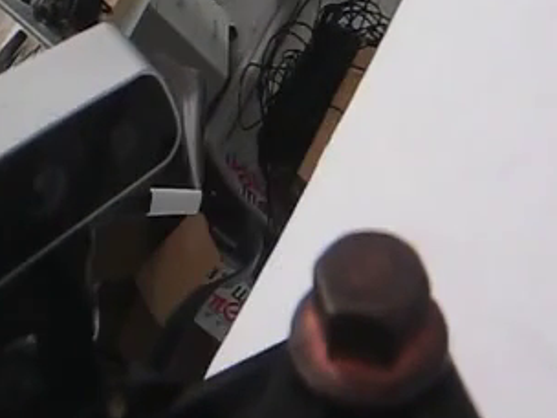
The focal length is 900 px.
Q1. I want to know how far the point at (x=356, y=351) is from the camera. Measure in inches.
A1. 3.7 inches

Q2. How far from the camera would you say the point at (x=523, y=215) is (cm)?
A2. 46.6 centimetres

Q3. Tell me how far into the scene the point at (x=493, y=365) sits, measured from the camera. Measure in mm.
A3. 439 millimetres

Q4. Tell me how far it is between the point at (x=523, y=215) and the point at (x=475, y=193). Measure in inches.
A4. 1.7 inches

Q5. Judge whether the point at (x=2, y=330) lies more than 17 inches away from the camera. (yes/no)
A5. no

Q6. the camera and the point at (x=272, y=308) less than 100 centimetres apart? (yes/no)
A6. yes

